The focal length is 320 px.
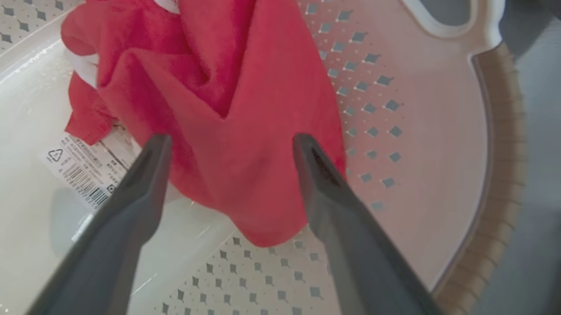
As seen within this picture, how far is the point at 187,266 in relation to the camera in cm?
20.9

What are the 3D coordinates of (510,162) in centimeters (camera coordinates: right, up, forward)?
(7.6, -0.1, 11.4)

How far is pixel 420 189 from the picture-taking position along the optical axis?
0.138m

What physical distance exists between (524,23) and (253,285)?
0.374 metres

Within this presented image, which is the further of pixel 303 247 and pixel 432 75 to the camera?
pixel 303 247

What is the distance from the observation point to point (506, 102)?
0.116 m

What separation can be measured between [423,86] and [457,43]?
2.2cm

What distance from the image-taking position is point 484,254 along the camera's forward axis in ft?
0.361

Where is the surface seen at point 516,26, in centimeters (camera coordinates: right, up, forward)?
(24.2, 13.4, 33.4)

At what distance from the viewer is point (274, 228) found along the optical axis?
0.163m

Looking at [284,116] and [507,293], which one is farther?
[507,293]

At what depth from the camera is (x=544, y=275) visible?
38.0cm

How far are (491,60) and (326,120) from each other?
75mm

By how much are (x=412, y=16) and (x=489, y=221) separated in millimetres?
79

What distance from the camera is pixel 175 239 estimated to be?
0.705 ft

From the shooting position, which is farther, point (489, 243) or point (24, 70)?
point (24, 70)

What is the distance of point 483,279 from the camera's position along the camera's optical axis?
0.353ft

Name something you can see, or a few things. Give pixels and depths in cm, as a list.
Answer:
- printed label (86,167): 20.9 cm
